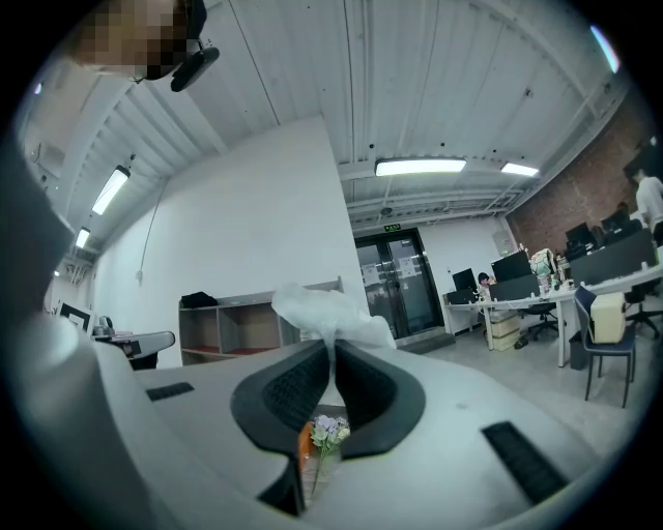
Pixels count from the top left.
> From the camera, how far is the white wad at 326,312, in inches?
About 4.2 inches.
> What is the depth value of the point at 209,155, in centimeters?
The depth is 122.8 centimeters.
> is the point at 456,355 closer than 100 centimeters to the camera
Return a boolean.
false
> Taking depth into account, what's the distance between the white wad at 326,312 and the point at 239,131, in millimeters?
I get 1967 millimeters.
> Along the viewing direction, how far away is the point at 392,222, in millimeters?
The camera is 3312 millimeters from the point at 392,222.
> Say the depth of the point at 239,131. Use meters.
Roughly 1.182 meters.
